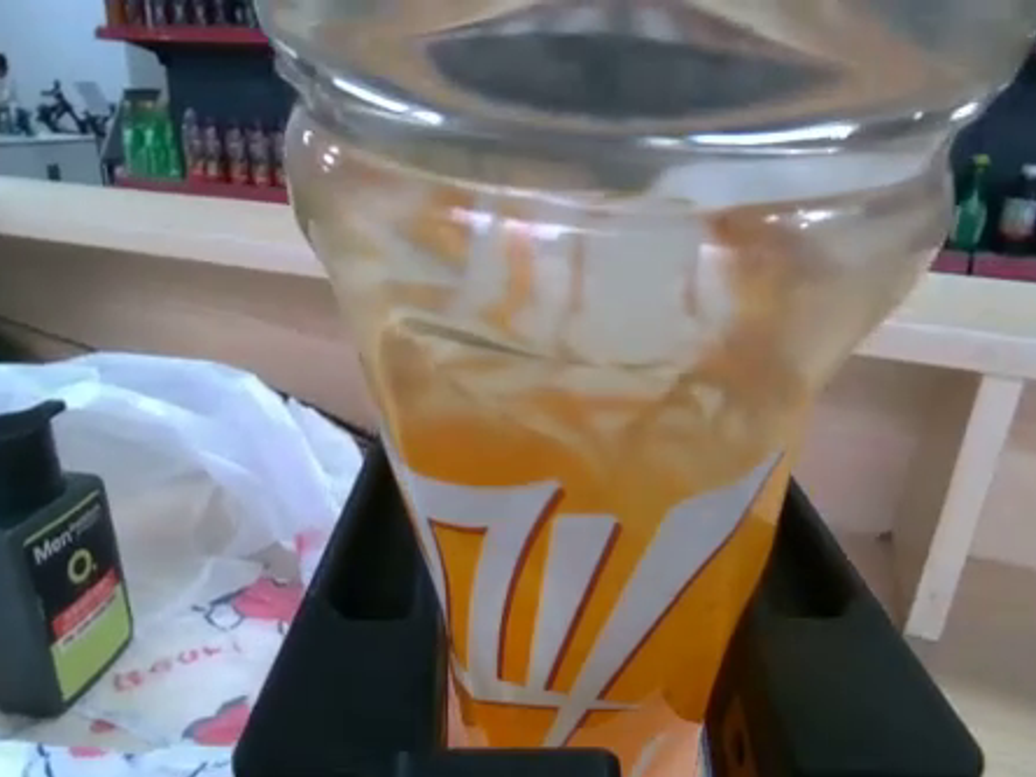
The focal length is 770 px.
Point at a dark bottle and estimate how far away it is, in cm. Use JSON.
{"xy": [1020, 208], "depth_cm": 152.7}
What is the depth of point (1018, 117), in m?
1.621
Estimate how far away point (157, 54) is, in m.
2.090
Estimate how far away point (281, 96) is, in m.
2.060
